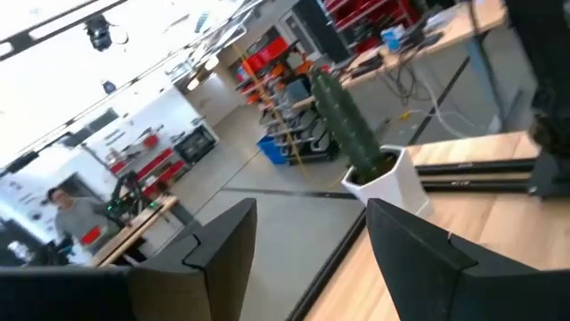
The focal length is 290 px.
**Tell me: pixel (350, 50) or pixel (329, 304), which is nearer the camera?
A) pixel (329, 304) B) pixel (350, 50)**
A

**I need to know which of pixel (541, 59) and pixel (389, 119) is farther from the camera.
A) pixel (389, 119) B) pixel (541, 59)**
A

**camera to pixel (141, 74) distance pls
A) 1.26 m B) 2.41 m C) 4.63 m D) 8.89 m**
C

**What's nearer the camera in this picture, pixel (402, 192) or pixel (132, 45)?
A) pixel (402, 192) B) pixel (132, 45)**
A

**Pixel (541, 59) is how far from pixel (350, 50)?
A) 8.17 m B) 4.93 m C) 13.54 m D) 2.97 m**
B

